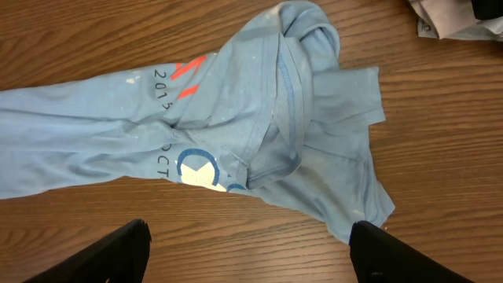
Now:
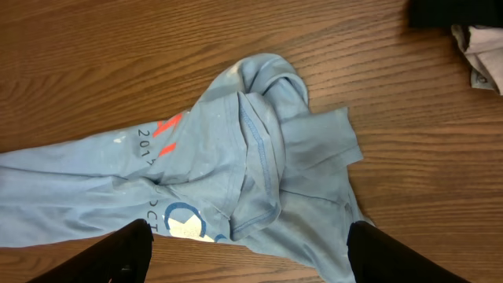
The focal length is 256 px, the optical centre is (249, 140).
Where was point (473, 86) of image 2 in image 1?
[419, 34]
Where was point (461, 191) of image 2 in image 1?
[410, 134]
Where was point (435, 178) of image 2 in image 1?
[388, 124]
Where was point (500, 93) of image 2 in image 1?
[438, 36]
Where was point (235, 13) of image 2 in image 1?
out of view
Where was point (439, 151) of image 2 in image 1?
[391, 98]
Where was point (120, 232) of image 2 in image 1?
on the gripper
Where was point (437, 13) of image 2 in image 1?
out of view
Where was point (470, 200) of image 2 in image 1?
[418, 142]
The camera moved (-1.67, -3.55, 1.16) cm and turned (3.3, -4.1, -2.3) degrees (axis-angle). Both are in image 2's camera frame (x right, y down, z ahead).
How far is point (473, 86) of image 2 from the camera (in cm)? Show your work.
Same point in image 1: (419, 34)
Lens distortion: small
Corrected for the turn = (419, 34) rotated by (-3.3, 4.1, 2.3) degrees = (447, 53)
Disparity in y = 53 - 86 = -33 px
Pixels from centre = 53 - 140 = -87 px
Depth = (focal length × move down - pixels from centre × move ahead) / disparity = (256 × (-3.55) - (-87) × 1.16) / (-33) = (-908.8 - (-100.92)) / (-33) = -807.88 / (-33) = 24.5 cm
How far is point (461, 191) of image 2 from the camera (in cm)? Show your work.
Same point in image 1: (410, 134)
Lens distortion: small
Corrected for the turn = (410, 134) rotated by (-3.3, 4.1, 2.3) degrees = (437, 156)
Disparity in y = 156 - 191 = -35 px
Pixels from centre = 156 - 140 = 16 px
Depth = (focal length × move down - pixels from centre × move ahead) / disparity = (256 × (-3.55) - 16 × 1.16) / (-35) = (-908.8 - 18.56) / (-35) = -927.36 / (-35) = 26.5 cm
